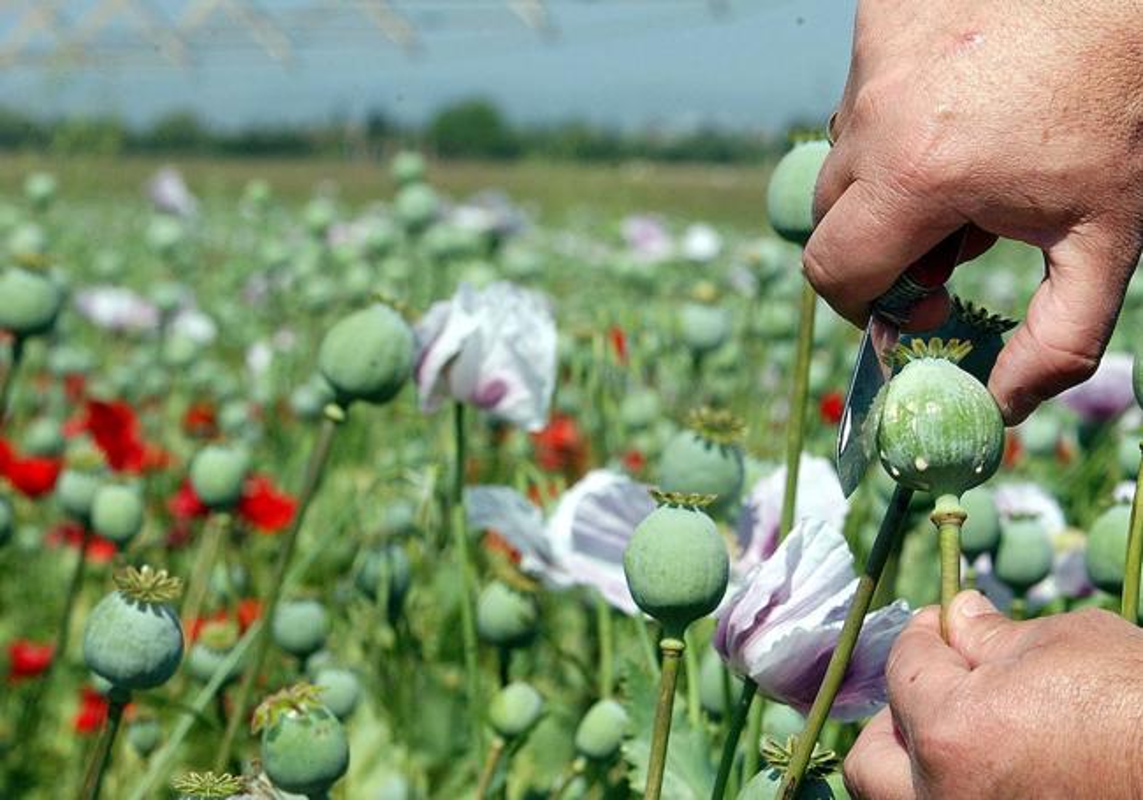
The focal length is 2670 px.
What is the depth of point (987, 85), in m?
0.870
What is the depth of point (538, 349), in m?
1.321
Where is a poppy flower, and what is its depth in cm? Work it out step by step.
Location: (808, 625)
Edges: (769, 558), (860, 718)
Size in the image = √((860 - 769)² + (718 - 558)²) = 184 px
Actual size ≈ 6.6 cm
Distance = focal length · actual size / size in the image = 2670 · 6.6 / 184 = 95.8 cm
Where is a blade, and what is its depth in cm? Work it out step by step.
Location: (864, 401)
Edges: (846, 496), (881, 317)
Size in the image = √((881 - 846)² + (496 - 317)²) = 182 px
Actual size ≈ 6.1 cm
Distance = focal length · actual size / size in the image = 2670 · 6.1 / 182 = 89.5 cm
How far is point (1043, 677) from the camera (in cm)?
77.5
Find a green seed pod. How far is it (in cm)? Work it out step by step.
Location: (938, 424)
Edges: (917, 341), (957, 496)
Size in the image = √((957 - 917)² + (496 - 341)²) = 160 px
Actual size ≈ 4.9 cm
Distance = focal length · actual size / size in the image = 2670 · 4.9 / 160 = 81.8 cm
